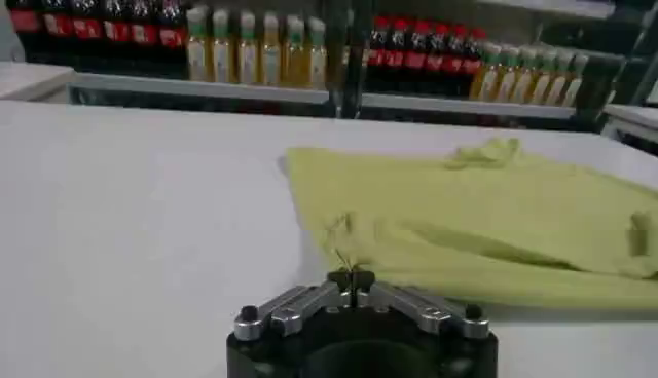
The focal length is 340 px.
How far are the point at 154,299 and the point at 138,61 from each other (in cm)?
99.1

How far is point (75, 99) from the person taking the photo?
3.849 ft

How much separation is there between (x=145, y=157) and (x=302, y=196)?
0.672 feet

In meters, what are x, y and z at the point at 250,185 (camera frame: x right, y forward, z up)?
(-0.090, 0.382, 0.009)

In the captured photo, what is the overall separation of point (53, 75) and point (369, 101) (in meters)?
0.830

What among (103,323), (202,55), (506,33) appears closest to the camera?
(103,323)

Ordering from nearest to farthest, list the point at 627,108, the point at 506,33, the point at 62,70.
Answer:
the point at 62,70 → the point at 627,108 → the point at 506,33

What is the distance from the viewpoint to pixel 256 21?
1023 millimetres

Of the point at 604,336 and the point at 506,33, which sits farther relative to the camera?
the point at 506,33

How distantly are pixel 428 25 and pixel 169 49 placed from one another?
0.816 meters

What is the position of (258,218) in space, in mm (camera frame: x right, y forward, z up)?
(-69, 328, -24)

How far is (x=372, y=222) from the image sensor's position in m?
0.330

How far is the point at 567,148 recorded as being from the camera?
66.1 centimetres

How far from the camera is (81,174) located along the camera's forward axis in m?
0.359

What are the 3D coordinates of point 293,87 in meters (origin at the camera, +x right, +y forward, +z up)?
(-0.117, 1.093, 0.340)

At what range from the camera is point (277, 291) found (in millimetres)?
250

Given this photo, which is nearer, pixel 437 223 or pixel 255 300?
pixel 255 300

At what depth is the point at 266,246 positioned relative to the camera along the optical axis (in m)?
0.293

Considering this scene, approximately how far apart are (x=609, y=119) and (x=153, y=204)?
1.438 meters

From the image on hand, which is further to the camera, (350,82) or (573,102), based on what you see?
(573,102)

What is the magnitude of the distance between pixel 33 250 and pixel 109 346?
12.2 cm

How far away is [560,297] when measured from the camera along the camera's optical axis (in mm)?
264

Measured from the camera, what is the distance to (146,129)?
48.2cm
